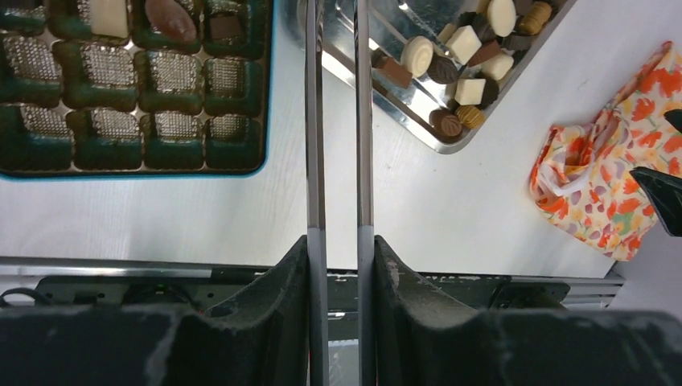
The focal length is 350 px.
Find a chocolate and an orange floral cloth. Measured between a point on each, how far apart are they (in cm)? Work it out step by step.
Chocolate: at (441, 71), depth ≈ 35.1 cm
Orange floral cloth: at (590, 199), depth ≈ 53.5 cm
Offset across the image ≈ 31.2 cm
Depth offset = 53.5 − 35.1 = 18.4 cm
Total distance = √(offset across the image² + depth offset²) = √(31.2² + 18.4²) = 36.2 cm
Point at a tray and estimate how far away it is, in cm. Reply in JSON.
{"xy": [141, 104], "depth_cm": 24.2}
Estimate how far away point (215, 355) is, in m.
0.036
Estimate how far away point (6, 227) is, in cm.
28.6
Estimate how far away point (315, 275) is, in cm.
10.9
